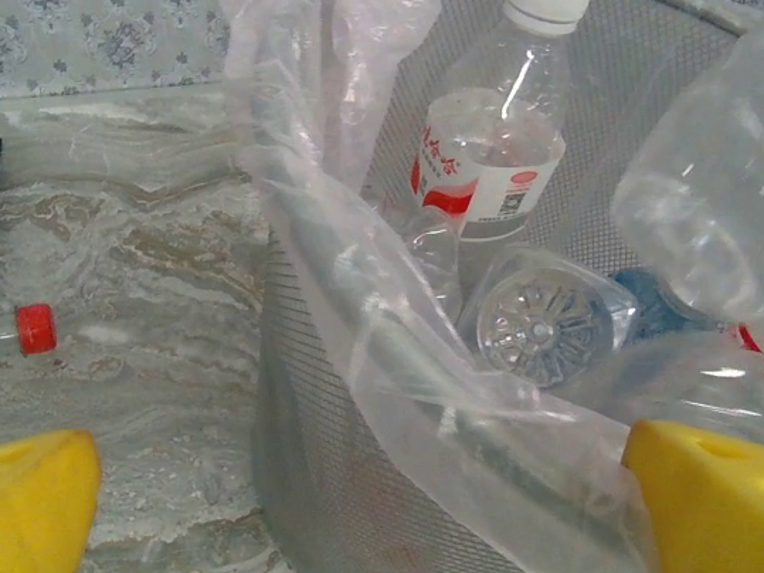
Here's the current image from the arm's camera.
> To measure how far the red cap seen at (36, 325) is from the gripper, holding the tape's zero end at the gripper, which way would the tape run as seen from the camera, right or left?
left
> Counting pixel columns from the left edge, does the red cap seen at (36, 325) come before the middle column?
yes
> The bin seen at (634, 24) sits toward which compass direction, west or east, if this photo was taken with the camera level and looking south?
west
